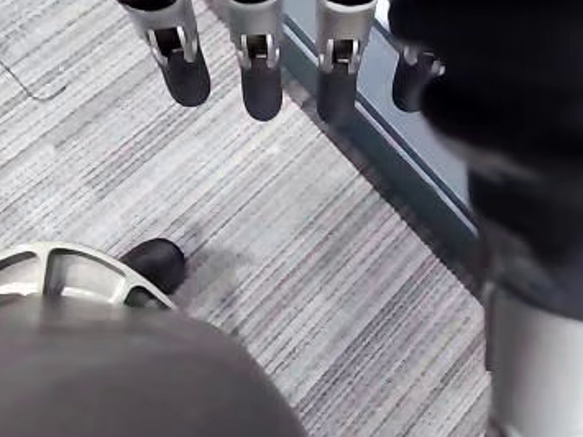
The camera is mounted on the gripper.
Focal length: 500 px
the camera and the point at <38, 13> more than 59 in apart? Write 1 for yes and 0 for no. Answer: 0
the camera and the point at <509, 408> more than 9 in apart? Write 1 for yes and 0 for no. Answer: 0
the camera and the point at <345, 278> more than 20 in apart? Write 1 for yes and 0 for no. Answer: 1
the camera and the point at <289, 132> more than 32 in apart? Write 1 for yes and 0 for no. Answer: 0
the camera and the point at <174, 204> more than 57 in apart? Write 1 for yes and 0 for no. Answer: 0
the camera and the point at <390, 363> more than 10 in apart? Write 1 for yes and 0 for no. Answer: 1
